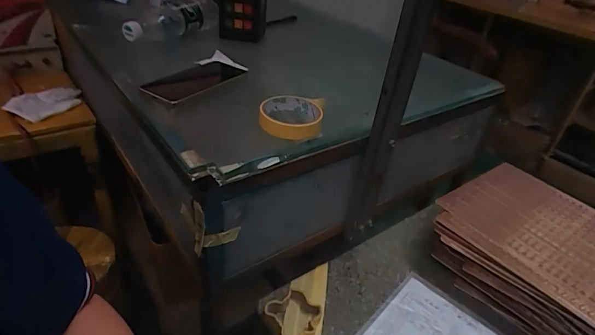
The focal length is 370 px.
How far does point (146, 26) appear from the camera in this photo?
75.1cm

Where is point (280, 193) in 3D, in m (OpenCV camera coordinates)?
(-0.022, 0.033, 0.479)

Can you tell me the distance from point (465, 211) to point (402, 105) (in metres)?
0.225

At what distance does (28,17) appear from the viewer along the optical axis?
92.4 centimetres

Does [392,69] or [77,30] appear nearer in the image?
[392,69]

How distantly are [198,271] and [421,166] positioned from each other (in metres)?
0.430

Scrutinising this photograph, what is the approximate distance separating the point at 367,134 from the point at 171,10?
48.6 cm

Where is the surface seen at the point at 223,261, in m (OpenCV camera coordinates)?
(-0.094, 0.121, 0.481)

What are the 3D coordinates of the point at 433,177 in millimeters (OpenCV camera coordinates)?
(264, 20, 727)

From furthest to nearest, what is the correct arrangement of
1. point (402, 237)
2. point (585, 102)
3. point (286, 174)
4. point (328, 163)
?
point (585, 102), point (402, 237), point (328, 163), point (286, 174)

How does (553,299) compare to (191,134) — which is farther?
(191,134)

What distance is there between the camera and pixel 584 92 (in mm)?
1643

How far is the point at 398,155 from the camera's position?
2.028ft

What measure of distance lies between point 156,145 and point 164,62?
32.8cm

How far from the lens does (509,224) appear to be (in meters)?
0.605

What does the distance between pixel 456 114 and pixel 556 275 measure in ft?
0.952

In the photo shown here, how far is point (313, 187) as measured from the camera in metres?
0.527

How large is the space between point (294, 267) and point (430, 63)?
54.7 centimetres

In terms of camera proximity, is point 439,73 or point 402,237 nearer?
point 402,237

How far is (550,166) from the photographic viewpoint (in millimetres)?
1837

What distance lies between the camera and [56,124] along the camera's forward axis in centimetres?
80.3

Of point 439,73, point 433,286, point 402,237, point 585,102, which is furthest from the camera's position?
point 585,102

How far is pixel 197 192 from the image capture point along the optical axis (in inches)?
15.84
